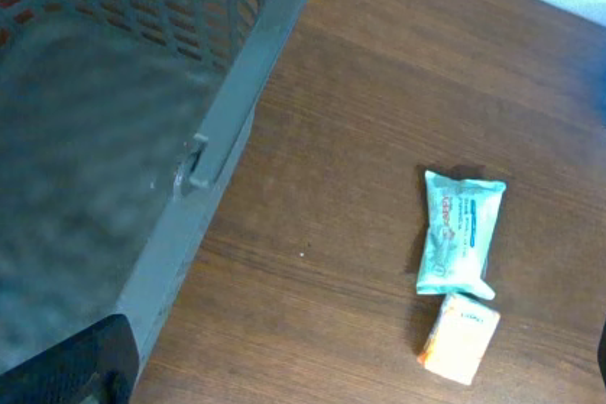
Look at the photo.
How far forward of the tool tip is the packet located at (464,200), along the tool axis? 358 mm.
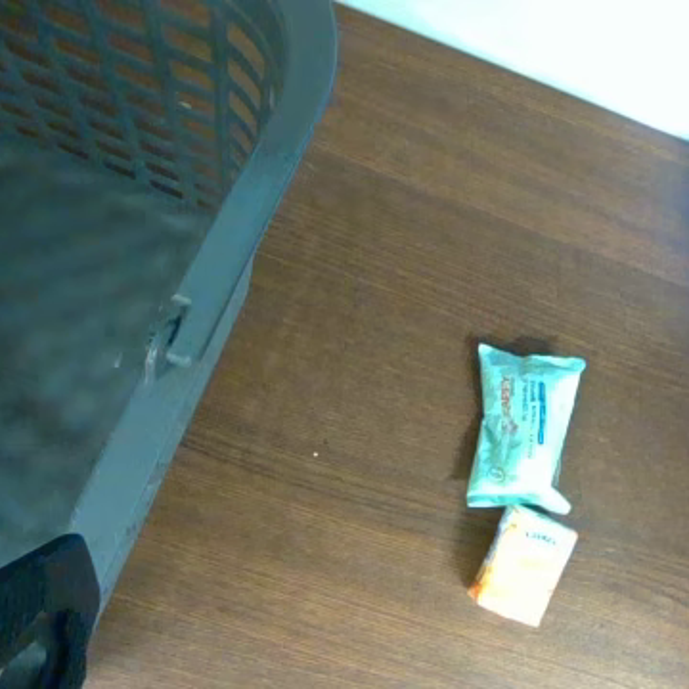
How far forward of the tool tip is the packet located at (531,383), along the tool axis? 357 mm.
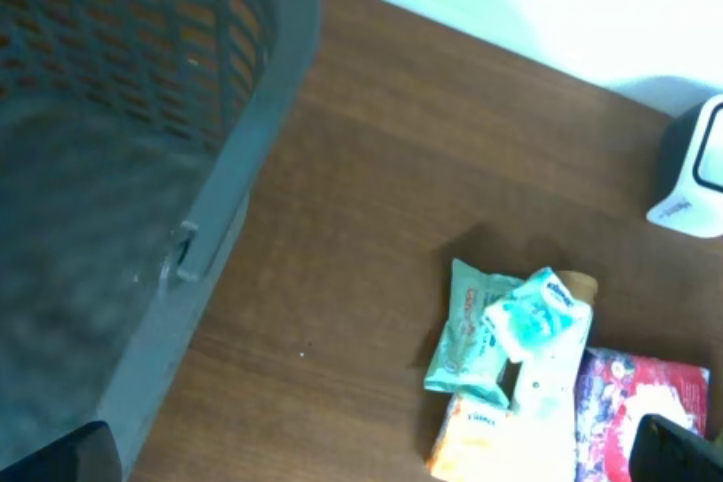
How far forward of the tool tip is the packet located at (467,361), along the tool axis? 305 mm.
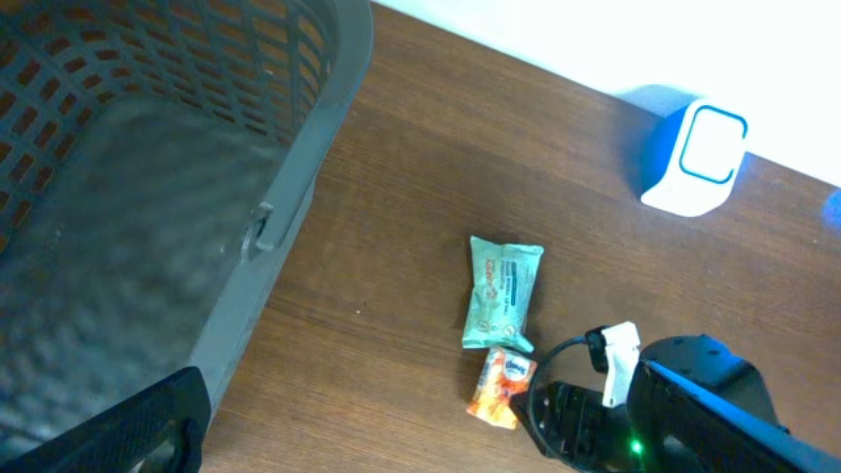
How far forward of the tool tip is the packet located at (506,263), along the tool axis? 358 mm.
